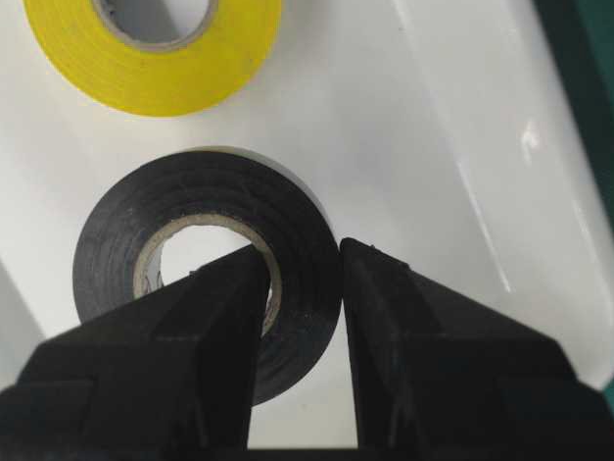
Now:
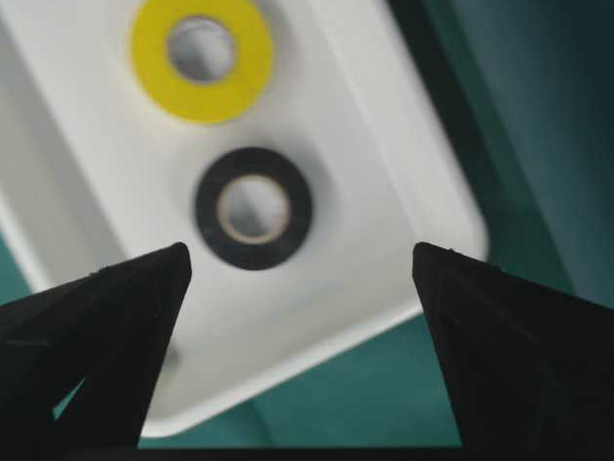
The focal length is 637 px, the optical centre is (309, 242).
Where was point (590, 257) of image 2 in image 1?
out of view
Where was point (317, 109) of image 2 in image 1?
[355, 90]
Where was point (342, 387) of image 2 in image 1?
out of view
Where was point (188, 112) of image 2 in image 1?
[132, 98]
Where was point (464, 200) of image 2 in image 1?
[609, 269]
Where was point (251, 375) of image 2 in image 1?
out of view
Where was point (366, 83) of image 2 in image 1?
[440, 50]
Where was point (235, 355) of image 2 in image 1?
out of view
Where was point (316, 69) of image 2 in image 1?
[356, 21]
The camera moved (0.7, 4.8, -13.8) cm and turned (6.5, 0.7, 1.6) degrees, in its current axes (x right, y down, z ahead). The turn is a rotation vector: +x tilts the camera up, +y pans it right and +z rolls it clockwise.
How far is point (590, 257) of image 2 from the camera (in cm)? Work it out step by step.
Same point in image 1: out of view, so can't triangulate
Estimated depth ≈ 36.5 cm
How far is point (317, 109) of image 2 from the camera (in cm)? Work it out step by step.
Same point in image 1: (355, 90)
Lens distortion: small
With the camera's turn undone = (355, 90) rotated by (-6.5, -0.7, -1.6) degrees = (343, 164)
Shift in y = 164 - 109 = 55 px
Pixels from centre = 164 - 242 = -78 px
Depth = (focal length · move down - pixels from centre · move ahead) / shift = (637 · 4.8 - (-78) · (-13.8)) / 55 = (3057.6 - 1076.4) / 55 = 1981.2 / 55 = 36.0 cm
